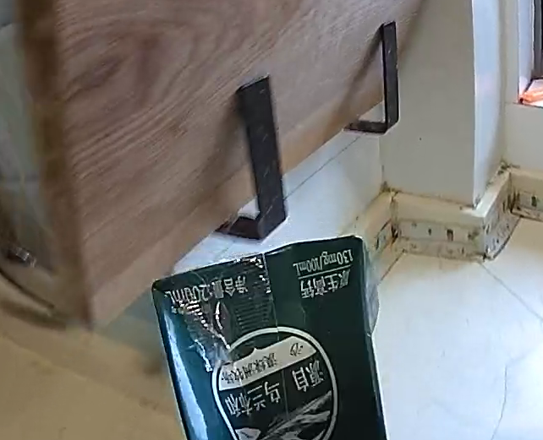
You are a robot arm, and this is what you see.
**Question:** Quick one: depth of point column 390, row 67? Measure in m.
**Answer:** 0.327 meters.

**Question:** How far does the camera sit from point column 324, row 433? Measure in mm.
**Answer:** 91 millimeters.

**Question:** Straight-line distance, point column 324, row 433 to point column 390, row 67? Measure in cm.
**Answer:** 28.3 centimeters.

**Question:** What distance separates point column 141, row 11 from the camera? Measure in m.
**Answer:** 0.144 meters.

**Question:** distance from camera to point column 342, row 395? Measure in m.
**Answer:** 0.094 meters.

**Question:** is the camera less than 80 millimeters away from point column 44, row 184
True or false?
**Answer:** False.

